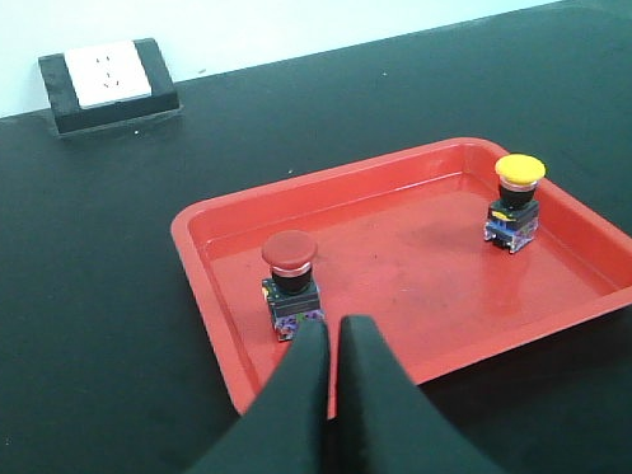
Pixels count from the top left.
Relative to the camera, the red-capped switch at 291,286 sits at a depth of 43.8 centimetres.
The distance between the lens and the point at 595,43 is 92.1 centimetres.
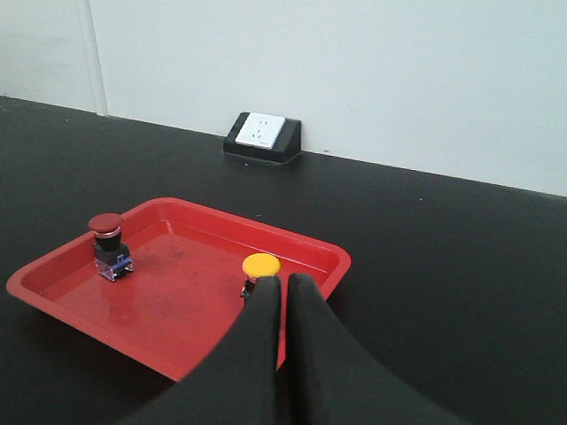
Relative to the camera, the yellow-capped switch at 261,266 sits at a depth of 44.4 centimetres.
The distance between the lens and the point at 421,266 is 58.6 centimetres.
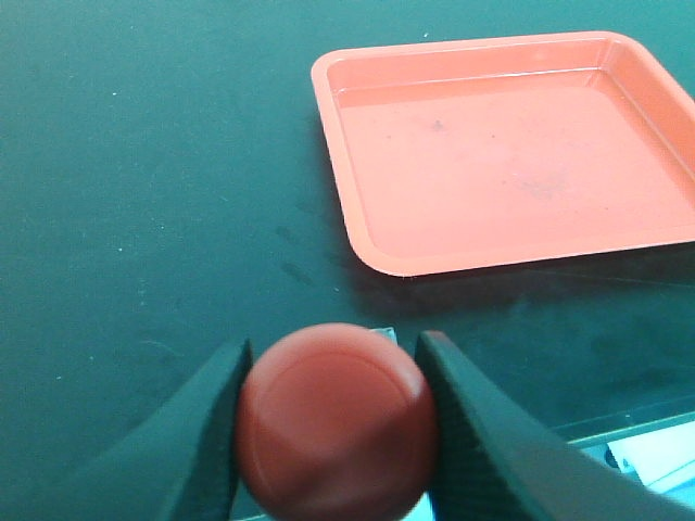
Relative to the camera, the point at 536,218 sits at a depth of 42.9 centimetres.
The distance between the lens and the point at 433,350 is 10.4 centimetres.
